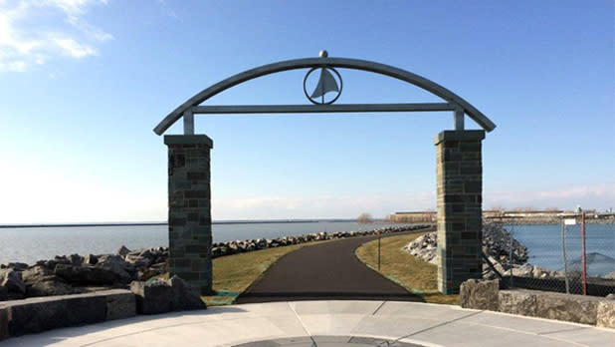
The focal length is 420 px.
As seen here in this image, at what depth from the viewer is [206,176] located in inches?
406

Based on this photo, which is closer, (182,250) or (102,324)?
(102,324)

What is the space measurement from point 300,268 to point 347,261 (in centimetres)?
296

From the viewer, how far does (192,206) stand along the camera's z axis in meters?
10.2

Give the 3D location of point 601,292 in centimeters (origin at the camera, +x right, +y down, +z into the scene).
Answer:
(725, 293, 1042)

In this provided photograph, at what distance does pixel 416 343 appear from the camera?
584cm

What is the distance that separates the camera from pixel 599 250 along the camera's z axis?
32.3 meters

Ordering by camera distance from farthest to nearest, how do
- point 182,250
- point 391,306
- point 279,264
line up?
point 279,264 > point 182,250 > point 391,306

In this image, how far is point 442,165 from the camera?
1004cm

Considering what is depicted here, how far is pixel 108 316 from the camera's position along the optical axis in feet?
23.7

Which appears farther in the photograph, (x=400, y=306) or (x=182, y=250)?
(x=182, y=250)

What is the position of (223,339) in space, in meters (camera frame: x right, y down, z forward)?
(-1.22, 2.41, 6.15)

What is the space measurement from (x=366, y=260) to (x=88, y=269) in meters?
10.3

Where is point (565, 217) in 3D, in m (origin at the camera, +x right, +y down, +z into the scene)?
(5.61, 0.96, 9.18)

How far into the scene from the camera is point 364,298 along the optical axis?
9.23m

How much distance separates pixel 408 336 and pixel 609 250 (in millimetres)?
35003

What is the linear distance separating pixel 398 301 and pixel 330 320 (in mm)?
2262

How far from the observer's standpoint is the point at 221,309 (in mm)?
8227

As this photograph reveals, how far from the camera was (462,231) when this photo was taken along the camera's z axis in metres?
9.92

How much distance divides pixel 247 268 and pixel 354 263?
4125mm

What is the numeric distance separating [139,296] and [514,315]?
6.71 meters

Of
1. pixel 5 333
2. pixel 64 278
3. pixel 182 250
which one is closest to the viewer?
pixel 5 333

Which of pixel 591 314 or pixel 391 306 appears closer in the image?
pixel 591 314
